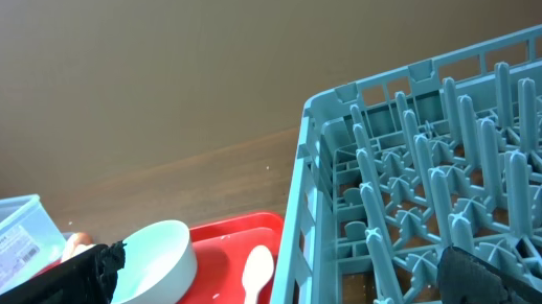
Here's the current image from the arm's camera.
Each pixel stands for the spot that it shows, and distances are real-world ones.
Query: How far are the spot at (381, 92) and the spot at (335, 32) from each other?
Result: 0.16 meters.
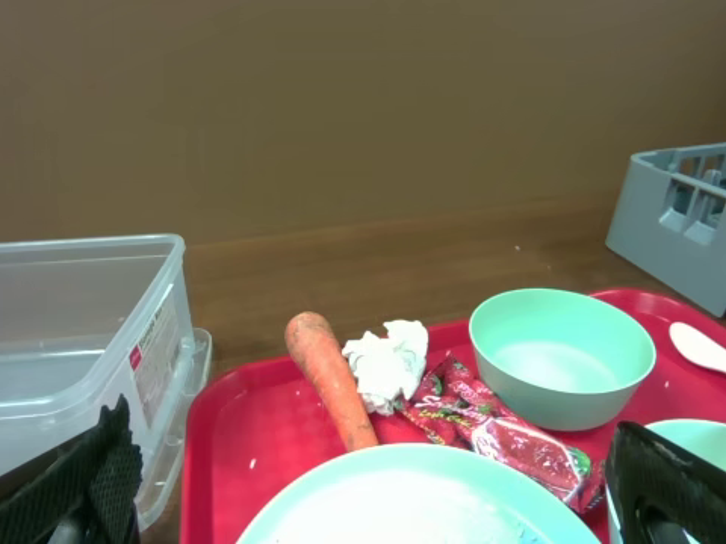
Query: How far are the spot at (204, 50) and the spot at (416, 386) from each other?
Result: 0.41 meters.
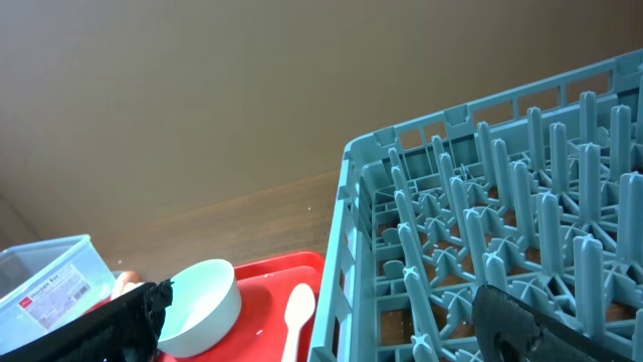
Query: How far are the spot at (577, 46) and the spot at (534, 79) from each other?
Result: 0.07 meters.
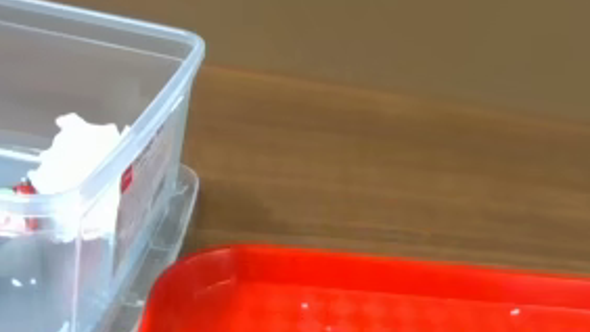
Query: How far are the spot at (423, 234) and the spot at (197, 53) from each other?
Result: 0.18 meters.
